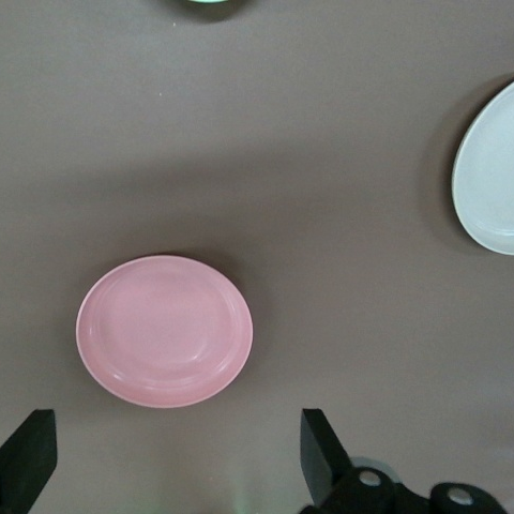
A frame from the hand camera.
(1) What's the range from the camera to the pink plate at pixel x=164, y=330 (centimetres)? Digits only.
Solution: 49.0
(2) Estimate how far the pink plate at pixel x=164, y=330 sits to the left or right of the gripper tips. Report lengths in centimetres.
Solution: left: 3.9
